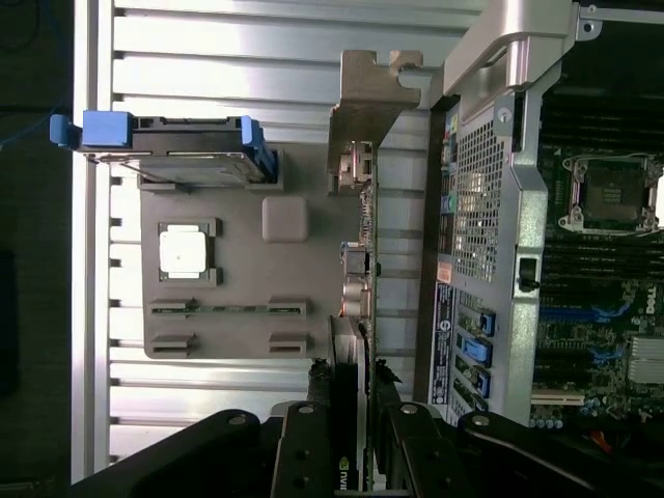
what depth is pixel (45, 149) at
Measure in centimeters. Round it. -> The depth is 124 centimeters.
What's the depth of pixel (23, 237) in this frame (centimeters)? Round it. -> Roughly 125 centimeters from the viewpoint.
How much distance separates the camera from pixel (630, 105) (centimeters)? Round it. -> 38 centimeters from the camera.
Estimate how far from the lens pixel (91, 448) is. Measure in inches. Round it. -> I'd say 16 inches.
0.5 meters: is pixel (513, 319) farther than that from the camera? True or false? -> False
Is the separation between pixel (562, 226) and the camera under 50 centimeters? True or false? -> True
